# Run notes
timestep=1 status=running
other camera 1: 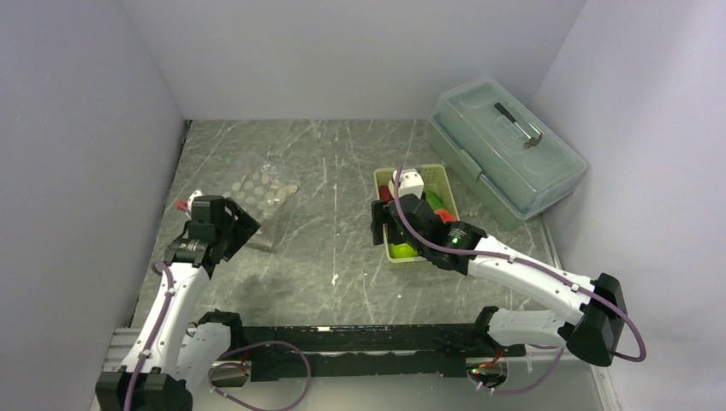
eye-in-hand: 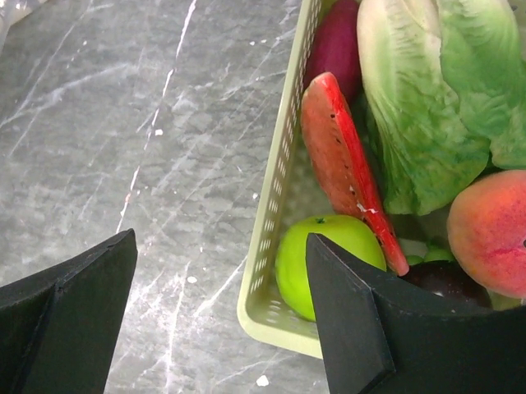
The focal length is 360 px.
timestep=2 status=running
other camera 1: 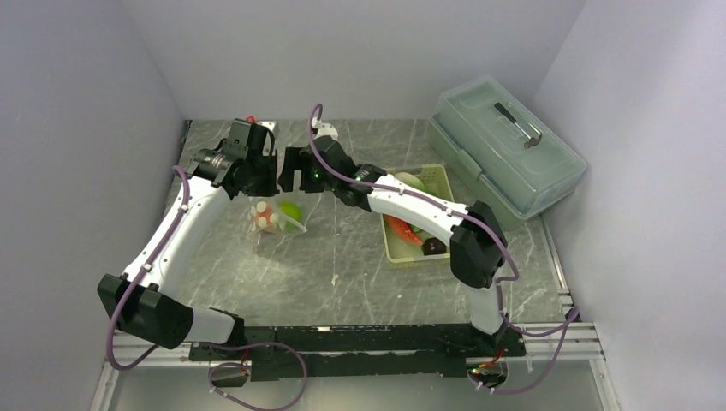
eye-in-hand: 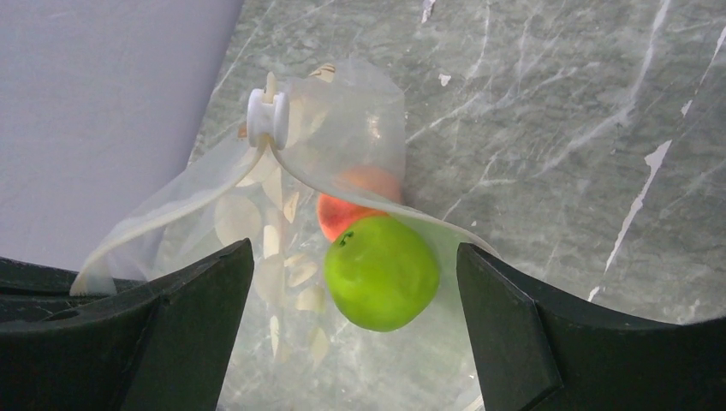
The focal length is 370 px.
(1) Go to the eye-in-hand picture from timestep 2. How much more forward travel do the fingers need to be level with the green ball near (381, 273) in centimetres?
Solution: About 3.6 cm.
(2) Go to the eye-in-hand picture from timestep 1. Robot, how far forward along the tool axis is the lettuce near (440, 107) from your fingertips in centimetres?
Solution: About 10.3 cm.
